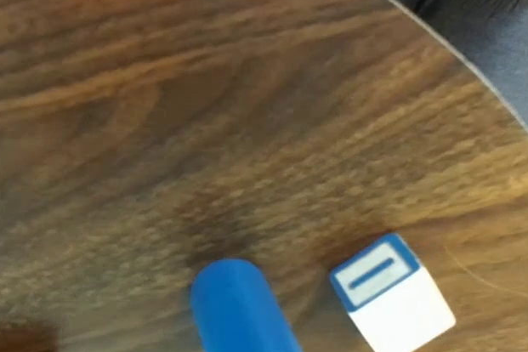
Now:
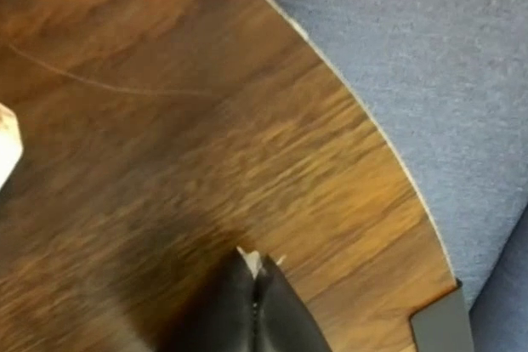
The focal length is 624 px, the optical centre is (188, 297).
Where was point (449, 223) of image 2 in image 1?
out of view
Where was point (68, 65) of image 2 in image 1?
[468, 263]
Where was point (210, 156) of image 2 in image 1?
[515, 335]
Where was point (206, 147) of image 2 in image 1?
[515, 329]
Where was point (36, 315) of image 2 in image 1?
out of view
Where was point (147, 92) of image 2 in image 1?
[502, 289]
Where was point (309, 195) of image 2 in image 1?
out of view
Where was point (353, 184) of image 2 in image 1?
out of view
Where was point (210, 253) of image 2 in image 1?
out of view
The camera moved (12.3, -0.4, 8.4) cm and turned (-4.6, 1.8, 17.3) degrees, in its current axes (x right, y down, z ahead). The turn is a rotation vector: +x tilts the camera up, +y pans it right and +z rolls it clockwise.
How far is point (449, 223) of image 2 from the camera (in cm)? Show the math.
Same point in image 1: out of view, so can't triangulate
Depth by eye ≈ 114.6 cm
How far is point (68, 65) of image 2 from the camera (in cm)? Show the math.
Same point in image 1: (468, 263)
Lens distortion: small
Corrected for the turn = (468, 263) rotated by (4.6, -1.8, -17.3) degrees = (418, 135)
Parallax in x = 418 − 68 = 350 px
Pixels from centre = 418 − 188 = 230 px
Depth = (focal length × move right − pixels from centre × move ahead) / parallax = (624 × 12.3 − 230 × 8.4) / 350 = (7675.2 − 1932) / 350 = 5743.2 / 350 = 16.4 cm
